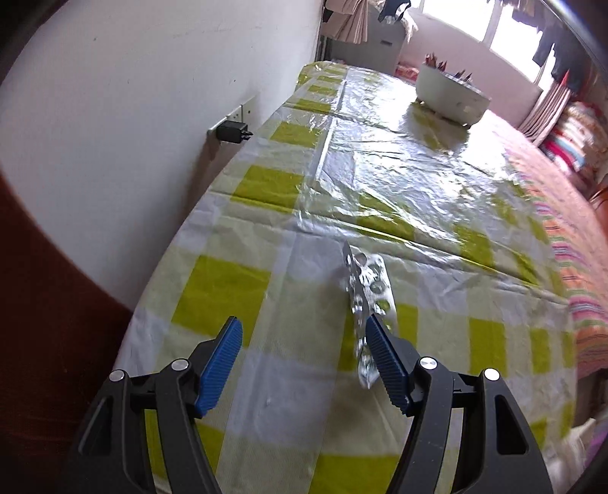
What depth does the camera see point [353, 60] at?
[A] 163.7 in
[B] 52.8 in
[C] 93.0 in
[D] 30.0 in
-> [B] 52.8 in
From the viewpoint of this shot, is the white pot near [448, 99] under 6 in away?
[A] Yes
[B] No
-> [B] No
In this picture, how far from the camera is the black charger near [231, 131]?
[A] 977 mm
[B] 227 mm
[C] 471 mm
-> [C] 471 mm
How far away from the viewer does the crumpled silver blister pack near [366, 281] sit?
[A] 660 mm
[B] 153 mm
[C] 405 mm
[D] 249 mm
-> [B] 153 mm
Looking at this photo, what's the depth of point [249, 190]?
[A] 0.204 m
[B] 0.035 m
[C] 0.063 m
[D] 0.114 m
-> [A] 0.204 m
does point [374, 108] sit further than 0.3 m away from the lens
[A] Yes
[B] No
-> [A] Yes
